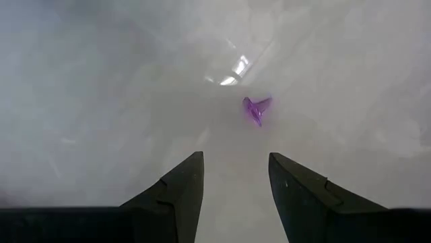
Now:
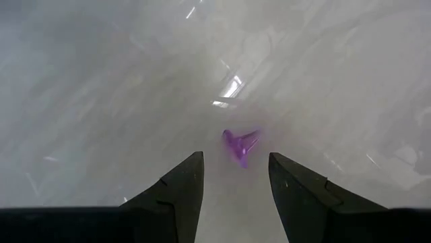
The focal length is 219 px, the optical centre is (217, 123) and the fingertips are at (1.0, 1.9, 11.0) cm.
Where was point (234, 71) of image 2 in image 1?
[240, 50]
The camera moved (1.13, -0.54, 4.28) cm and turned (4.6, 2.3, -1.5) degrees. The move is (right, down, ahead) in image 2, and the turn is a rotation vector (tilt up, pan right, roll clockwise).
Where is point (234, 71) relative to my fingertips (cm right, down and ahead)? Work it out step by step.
In image 1: (240, 50)
Lens distortion: small
With the camera's turn undone = (240, 50) rotated by (-4.6, -2.3, 1.5) degrees = (232, 70)
Parallax in x = 232 − 234 = -2 px, too small to triangulate
Depth by eye ≈ 12.0 cm
Right of the camera = (x − centre x) × depth ÷ focal length = (234 − 217) × 12.0 ÷ 219 = 0.9 cm
Down from the camera = (y − centre y) × depth ÷ focal length = (71 − 123) × 12.0 ÷ 219 = -2.8 cm
From the fingertips = (right, down, depth) − fingertips = (0.9, -2.8, 12.0) − (1.0, 1.9, 11.0) = (-0.1, -4.7, 1.0) cm
Between the fingers? no
